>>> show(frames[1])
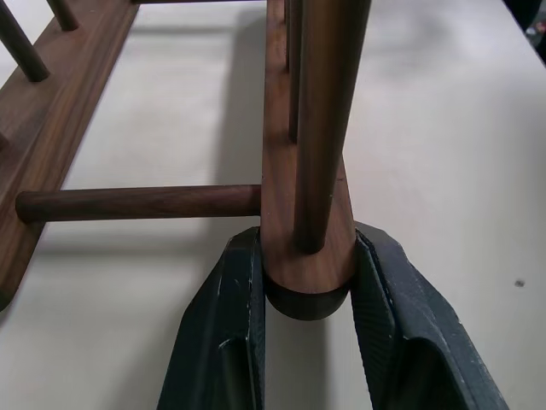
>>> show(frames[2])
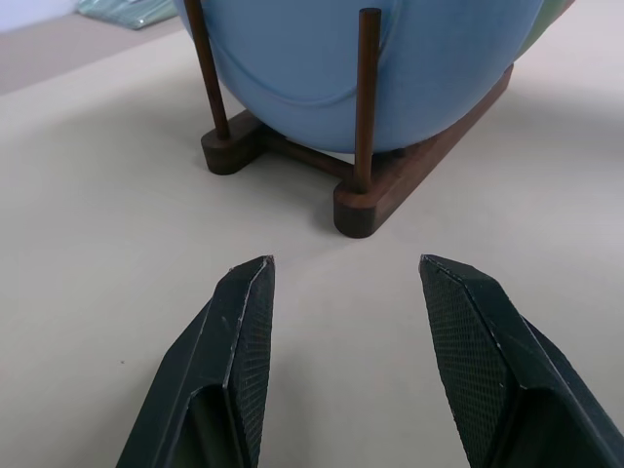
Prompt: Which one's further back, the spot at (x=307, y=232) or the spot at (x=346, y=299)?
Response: the spot at (x=307, y=232)

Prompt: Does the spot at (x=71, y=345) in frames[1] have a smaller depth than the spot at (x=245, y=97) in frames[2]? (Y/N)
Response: Y

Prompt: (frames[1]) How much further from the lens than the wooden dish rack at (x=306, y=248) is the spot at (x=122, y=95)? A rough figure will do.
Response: 90 millimetres

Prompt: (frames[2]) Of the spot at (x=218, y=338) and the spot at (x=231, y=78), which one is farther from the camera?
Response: the spot at (x=231, y=78)

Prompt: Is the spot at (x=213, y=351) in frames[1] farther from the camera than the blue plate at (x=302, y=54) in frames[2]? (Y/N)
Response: N

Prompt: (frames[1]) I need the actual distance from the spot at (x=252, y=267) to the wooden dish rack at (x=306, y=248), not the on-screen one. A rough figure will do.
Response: 14 millimetres

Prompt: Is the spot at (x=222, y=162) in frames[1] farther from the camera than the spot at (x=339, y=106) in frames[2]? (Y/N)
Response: N

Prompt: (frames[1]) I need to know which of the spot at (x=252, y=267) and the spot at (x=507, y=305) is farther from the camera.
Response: the spot at (x=507, y=305)

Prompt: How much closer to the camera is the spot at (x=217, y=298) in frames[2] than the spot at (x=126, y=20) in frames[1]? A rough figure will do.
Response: 125 millimetres

